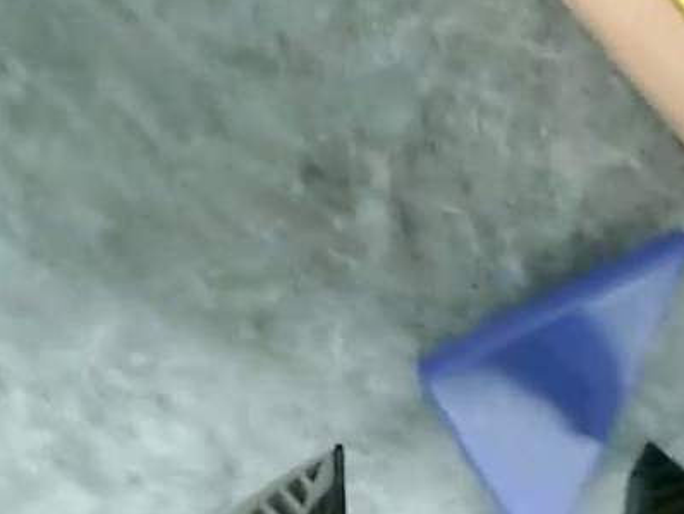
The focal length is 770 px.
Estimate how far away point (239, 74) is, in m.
0.121
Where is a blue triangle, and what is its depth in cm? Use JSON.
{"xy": [554, 385], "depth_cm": 13.2}
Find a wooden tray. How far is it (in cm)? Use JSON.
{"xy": [683, 67], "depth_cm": 11.6}
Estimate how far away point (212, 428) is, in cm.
14.5
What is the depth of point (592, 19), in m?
0.115
